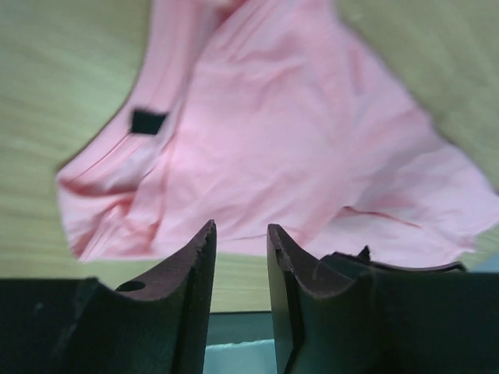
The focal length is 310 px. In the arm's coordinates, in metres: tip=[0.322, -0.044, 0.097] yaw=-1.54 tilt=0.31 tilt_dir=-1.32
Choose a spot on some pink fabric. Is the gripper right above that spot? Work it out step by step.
Pink fabric: at (290, 130)
Going straight down, the gripper lands at: (204, 124)
Gap right in the image: about 0.065 m
Gap up in the image: about -0.018 m
Image right, in the arm's axes = (cos(yaw), sin(yaw)) = (cos(-1.54), sin(-1.54)) = (0.031, -1.000)
Image up, in the arm's axes = (-sin(yaw), cos(yaw)) = (1.000, 0.031)
Move = gap right * image right + gap up * image up = 0.065 * (0.031, -1.000) + (-0.018) * (1.000, 0.031) = (-0.016, -0.066) m
New position = tip + move = (0.322, -0.044) + (-0.016, -0.066) = (0.306, -0.110) m
Length of the move = sqrt((-0.016)^2 + (-0.066)^2) = 0.068 m
Lined up (within 0.02 m)? 0.068 >= 0.02, so no
